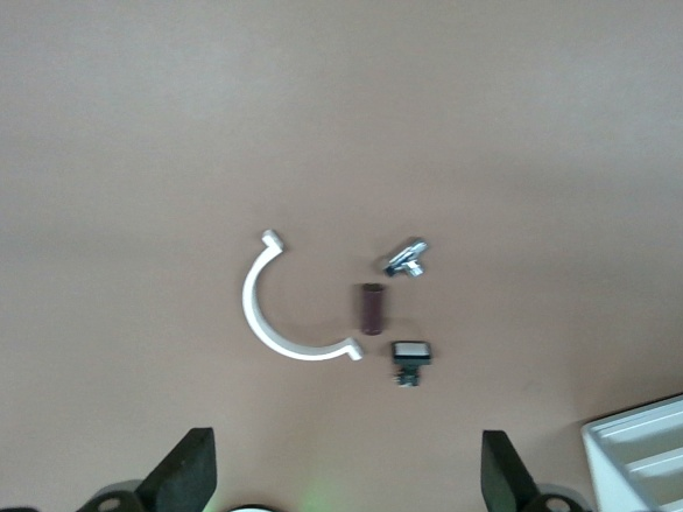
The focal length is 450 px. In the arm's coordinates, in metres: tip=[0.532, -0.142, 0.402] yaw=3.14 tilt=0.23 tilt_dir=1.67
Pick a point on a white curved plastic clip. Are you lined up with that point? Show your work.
White curved plastic clip: at (268, 335)
Spot straight below the gripper: (358, 230)
Gap right in the image ≈ -0.120 m
Gap up in the image ≈ -0.130 m
Image right, in the arm's axes = (cos(yaw), sin(yaw)) = (cos(3.14), sin(3.14)) = (-1.000, 0.002)
Image up, in the arm's axes = (-sin(yaw), cos(yaw)) = (-0.002, -1.000)
Move = gap right × image right + gap up × image up = -0.120 × (-1.000, 0.002) + (-0.130) × (-0.002, -1.000) = (0.120, 0.130) m
Goal = tip + move = (0.532, -0.142) + (0.120, 0.130) = (0.652, -0.012) m
Length of the move = √(0.120² + 0.130²) = 0.177 m
Lined up (within 0.02 m)? 0.177 ≥ 0.02, so no
